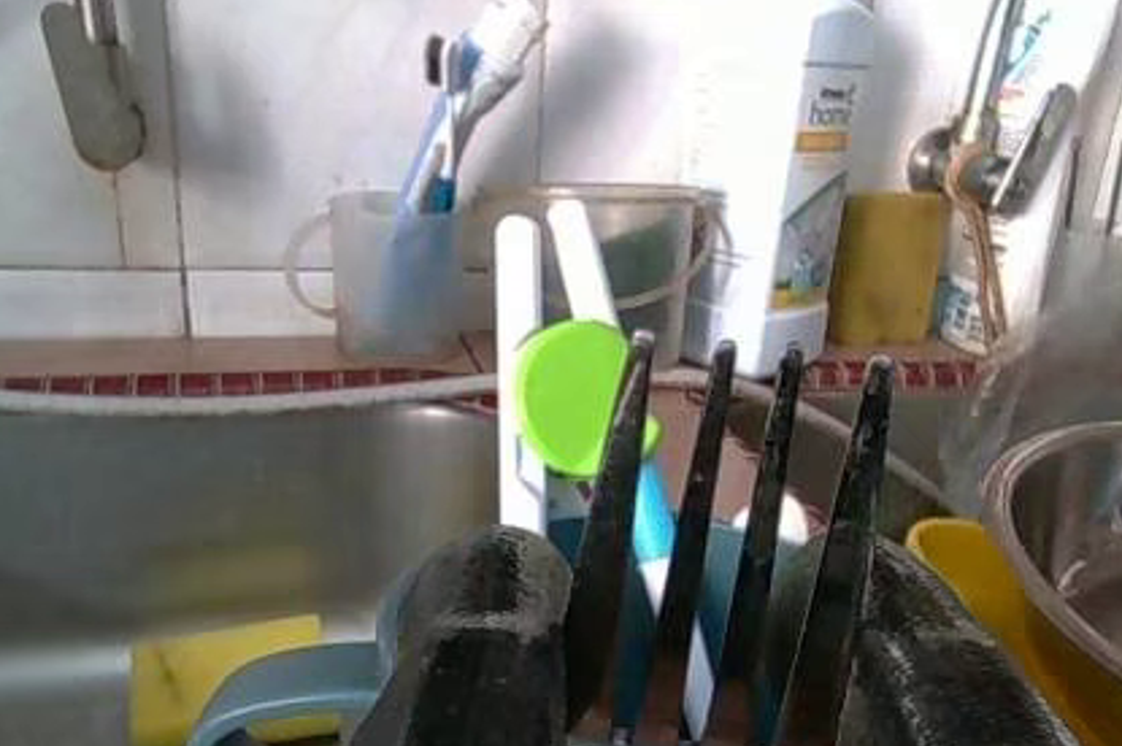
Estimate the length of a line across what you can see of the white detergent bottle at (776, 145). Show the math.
Real span: about 8.3 cm
Edges: (691, 131), (848, 158)
Span in pixels = sqrt((848 - 691)^2 + (158 - 131)^2) = 159 px
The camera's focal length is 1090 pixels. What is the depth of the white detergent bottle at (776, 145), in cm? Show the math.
Depth = focal length * real span / span in pixels = 1090 * 8.3 / 159 = 56.9 cm
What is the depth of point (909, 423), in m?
0.627
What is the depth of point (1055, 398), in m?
0.659
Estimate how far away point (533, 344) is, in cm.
18.6
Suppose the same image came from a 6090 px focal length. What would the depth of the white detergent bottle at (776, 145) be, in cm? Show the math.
Depth = focal length * real span / span in pixels = 6090 * 8.3 / 159 = 317.9 cm
